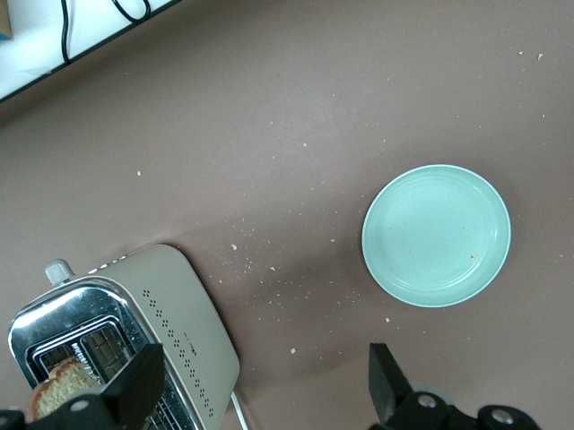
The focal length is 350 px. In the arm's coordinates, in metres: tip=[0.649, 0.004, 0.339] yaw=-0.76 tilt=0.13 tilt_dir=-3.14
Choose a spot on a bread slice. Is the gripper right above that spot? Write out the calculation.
Bread slice: pixel (70, 378)
Where the gripper would land: (305, 219)
Offset right in the picture ~ -0.235 m
Offset up in the picture ~ -0.134 m
Picture right, in the arm's axes = (cos(yaw), sin(yaw)) = (cos(-0.76), sin(-0.76)) = (0.725, -0.689)
Picture up, in the arm's axes = (-sin(yaw), cos(yaw)) = (0.689, 0.725)
Move = offset right * picture right + offset up * picture up = -0.235 * (0.725, -0.689) + (-0.134) * (0.689, 0.725) = (-0.263, 0.065) m
New position = tip + move = (0.649, 0.004) + (-0.263, 0.065) = (0.386, 0.069) m
Distance to move = sqrt((-0.263)**2 + 0.065**2) = 0.271 m
Lined up (within 0.02 m)? 0.271 >= 0.02, so no
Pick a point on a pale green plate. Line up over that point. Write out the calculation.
Pale green plate: pixel (437, 226)
Where the gripper would land: (305, 219)
Offset right in the picture ~ 0.184 m
Offset up in the picture ~ -0.010 m
Picture right, in the arm's axes = (cos(yaw), sin(yaw)) = (cos(-0.76), sin(-0.76)) = (0.725, -0.689)
Picture up, in the arm's axes = (-sin(yaw), cos(yaw)) = (0.689, 0.725)
Move = offset right * picture right + offset up * picture up = 0.184 * (0.725, -0.689) + (-0.010) * (0.689, 0.725) = (0.127, -0.134) m
New position = tip + move = (0.649, 0.004) + (0.127, -0.134) = (0.776, -0.130) m
Distance to move = sqrt(0.127**2 + (-0.134)**2) = 0.185 m
Lined up before the move (within 0.02 m)? 0.185 >= 0.02, so no
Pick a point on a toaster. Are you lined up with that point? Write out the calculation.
Toaster: pixel (146, 297)
Where the gripper would land: (305, 219)
Offset right in the picture ~ -0.165 m
Offset up in the picture ~ -0.059 m
Picture right, in the arm's axes = (cos(yaw), sin(yaw)) = (cos(-0.76), sin(-0.76)) = (0.725, -0.689)
Picture up, in the arm's axes = (-sin(yaw), cos(yaw)) = (0.689, 0.725)
Move = offset right * picture right + offset up * picture up = -0.165 * (0.725, -0.689) + (-0.059) * (0.689, 0.725) = (-0.160, 0.071) m
New position = tip + move = (0.649, 0.004) + (-0.160, 0.071) = (0.489, 0.075) m
Distance to move = sqrt((-0.160)**2 + 0.071**2) = 0.175 m
Lined up (within 0.02 m)? 0.175 >= 0.02, so no
